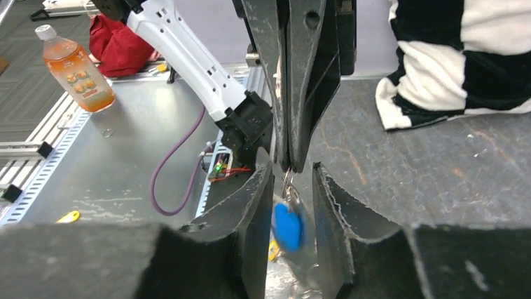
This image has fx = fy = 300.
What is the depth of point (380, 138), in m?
0.606
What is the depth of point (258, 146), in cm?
56.5
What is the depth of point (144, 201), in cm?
56.0
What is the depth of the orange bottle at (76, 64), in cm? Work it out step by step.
Actual span ≈ 7.9 cm
Endpoints: (56, 79), (88, 56)
Apparent span = sqrt((88 - 56)^2 + (79 - 56)^2) = 39 px
Depth = focal length * actual span / apparent span = 300 * 7.9 / 39 = 60.8 cm
